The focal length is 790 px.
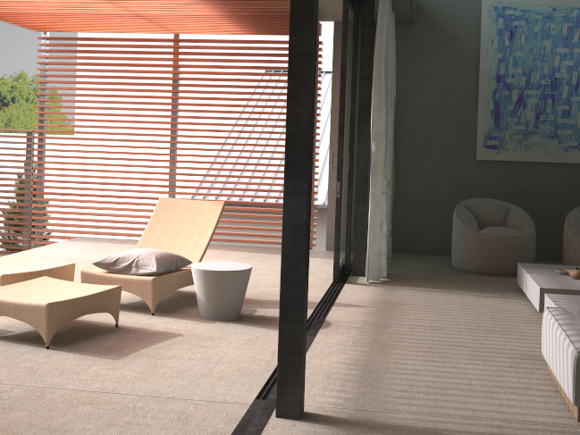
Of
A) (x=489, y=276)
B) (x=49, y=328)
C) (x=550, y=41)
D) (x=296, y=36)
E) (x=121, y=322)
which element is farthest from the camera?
(x=550, y=41)

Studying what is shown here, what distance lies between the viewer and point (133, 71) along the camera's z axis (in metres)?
10.6

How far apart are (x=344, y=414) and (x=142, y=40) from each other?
7.68 m

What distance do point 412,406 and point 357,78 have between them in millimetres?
4956

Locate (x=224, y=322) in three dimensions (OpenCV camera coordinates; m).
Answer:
(-0.49, 0.78, 6.00)

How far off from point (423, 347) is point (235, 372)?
1.37 metres

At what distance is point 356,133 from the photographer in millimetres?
8639

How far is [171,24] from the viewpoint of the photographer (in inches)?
376

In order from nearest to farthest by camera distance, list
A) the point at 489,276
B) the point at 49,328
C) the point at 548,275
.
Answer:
1. the point at 49,328
2. the point at 548,275
3. the point at 489,276

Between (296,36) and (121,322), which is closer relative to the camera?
(296,36)

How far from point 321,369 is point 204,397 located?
82cm

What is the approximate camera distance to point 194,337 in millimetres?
5534

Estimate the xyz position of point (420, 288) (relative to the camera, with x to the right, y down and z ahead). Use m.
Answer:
(1.25, 0.67, 7.65)

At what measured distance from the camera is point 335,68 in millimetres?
10081

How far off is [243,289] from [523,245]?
378 centimetres

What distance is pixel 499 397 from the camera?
434 centimetres

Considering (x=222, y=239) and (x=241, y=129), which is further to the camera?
(x=241, y=129)

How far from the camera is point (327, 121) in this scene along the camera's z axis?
53.2ft

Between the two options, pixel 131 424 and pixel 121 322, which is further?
pixel 121 322

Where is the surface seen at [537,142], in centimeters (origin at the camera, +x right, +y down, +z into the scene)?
(308, -93, 972)

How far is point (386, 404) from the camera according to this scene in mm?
4173

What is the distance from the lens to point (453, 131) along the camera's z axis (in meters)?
9.91

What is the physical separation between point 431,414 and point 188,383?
1.35 meters
